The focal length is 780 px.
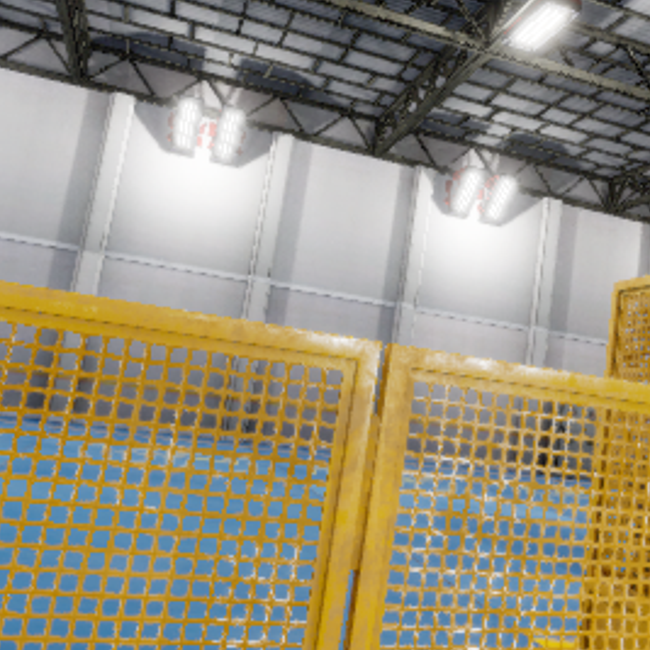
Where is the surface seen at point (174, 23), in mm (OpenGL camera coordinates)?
(-3274, 6889, -17960)

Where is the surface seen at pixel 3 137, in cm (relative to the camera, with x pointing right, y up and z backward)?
(-735, 450, -1943)

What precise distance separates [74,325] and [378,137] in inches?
782

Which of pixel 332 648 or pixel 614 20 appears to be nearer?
pixel 332 648

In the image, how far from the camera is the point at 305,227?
68.3 feet

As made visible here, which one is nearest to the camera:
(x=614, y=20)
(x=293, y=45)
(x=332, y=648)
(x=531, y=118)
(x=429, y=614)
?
(x=332, y=648)

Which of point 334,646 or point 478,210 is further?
point 478,210

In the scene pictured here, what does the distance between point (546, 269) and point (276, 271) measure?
7814 millimetres

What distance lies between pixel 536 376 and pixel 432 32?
12736 mm

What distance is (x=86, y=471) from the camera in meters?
10.8

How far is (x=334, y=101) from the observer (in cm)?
2085

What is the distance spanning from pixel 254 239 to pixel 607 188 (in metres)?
11.0

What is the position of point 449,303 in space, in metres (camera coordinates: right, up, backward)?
(3.60, 0.68, -21.56)

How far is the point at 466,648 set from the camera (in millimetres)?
2156

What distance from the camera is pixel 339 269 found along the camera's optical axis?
2095 cm

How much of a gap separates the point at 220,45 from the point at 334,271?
6291 mm

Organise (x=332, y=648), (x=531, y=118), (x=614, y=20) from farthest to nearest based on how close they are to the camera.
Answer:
(x=531, y=118)
(x=614, y=20)
(x=332, y=648)

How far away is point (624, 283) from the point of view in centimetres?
442

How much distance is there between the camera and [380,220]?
21.3 meters

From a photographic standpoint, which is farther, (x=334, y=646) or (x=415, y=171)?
(x=415, y=171)

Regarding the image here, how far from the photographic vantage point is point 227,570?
5984 mm

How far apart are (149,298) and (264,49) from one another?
6.61 metres

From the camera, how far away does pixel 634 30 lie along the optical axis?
14263 millimetres
